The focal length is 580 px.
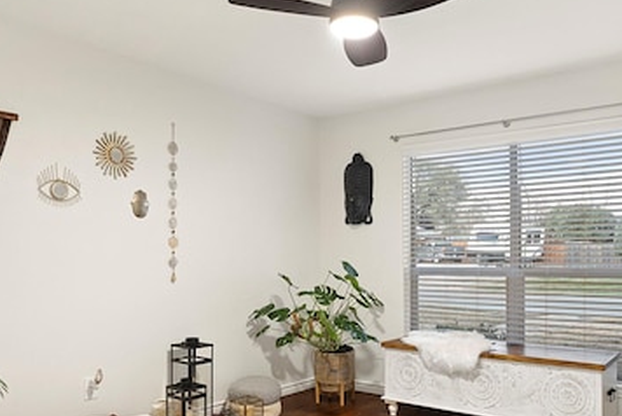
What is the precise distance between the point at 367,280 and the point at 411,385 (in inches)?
47.2

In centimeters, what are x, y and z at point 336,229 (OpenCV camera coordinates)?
(24, 22, 547)

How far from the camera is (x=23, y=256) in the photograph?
3416 mm

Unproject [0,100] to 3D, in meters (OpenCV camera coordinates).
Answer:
(-1.74, -0.59, 3.41)

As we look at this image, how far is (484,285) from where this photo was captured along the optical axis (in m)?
4.58

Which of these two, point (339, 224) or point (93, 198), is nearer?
point (93, 198)

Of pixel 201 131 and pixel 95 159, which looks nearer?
pixel 95 159

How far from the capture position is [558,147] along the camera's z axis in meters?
4.27

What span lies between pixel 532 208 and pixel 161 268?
2.78m

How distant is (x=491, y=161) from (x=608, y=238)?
1.07 m

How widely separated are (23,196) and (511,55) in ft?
10.3

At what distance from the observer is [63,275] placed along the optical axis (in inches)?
141

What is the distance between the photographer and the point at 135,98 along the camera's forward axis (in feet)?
13.4

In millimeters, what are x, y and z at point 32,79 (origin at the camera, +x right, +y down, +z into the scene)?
(-1628, -739, 3553)

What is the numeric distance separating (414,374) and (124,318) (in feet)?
6.94

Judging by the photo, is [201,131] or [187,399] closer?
[187,399]

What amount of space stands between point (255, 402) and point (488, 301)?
1.99 metres

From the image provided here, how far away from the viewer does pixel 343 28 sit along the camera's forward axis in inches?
109

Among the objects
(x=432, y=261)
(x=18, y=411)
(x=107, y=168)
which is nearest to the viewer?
(x=18, y=411)

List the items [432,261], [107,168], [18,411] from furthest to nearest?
1. [432,261]
2. [107,168]
3. [18,411]

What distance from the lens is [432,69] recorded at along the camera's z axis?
4.13 metres

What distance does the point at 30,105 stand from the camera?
354 centimetres

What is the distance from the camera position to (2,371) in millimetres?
3248
